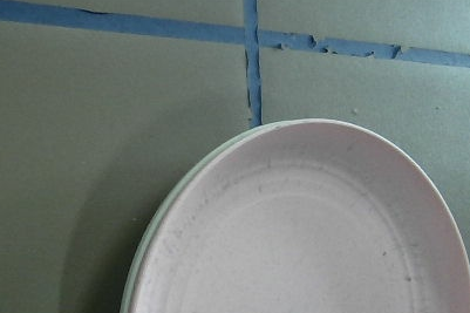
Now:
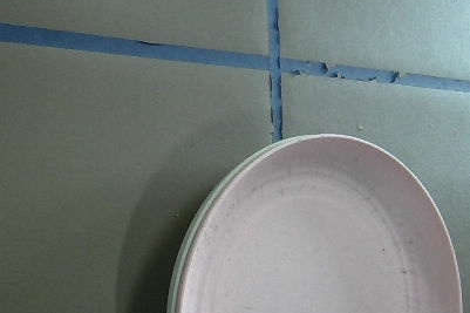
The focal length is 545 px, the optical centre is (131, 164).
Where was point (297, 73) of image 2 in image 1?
[278, 47]
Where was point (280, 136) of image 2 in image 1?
[259, 122]
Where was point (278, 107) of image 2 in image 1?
[256, 88]
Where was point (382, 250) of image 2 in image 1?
[382, 254]
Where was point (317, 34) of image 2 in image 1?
[302, 1]
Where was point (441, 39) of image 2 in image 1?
[449, 7]
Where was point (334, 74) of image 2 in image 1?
[324, 48]
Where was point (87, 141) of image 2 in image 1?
[17, 132]
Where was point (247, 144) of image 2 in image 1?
[220, 133]
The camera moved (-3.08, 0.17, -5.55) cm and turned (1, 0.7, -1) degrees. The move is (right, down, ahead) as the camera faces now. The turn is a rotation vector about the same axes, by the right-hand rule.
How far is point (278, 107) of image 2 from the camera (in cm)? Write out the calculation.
In image 1: (256, 88)
Lens distortion: small
Corrected for the turn = (256, 88) rotated by (-1, -0.7, 1) degrees = (250, 100)
Parallax in x = 250 − 278 = -28 px
Pixels from centre = 250 − 131 = 119 px
Depth = (focal length × move right − pixels from centre × move ahead) / parallax = (545 × (-3.08) − 119 × (-5.55)) / (-28) = (-1678.6 − (-660.45)) / (-28) = -1018.15 / (-28) = 36.4 cm
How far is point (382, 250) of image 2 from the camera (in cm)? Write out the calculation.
In image 1: (382, 254)
Lens distortion: small
Corrected for the turn = (382, 254) rotated by (-1, -0.7, 1) degrees = (373, 268)
Parallax in y = 268 − 250 = 18 px
Pixels from centre = 268 − 164 = 104 px
Depth = (focal length × move down − pixels from centre × move ahead) / parallax = (545 × 0.17 − 104 × (-5.55)) / 18 = (92.65 − (-577.2)) / 18 = 669.85 / 18 = 37.2 cm
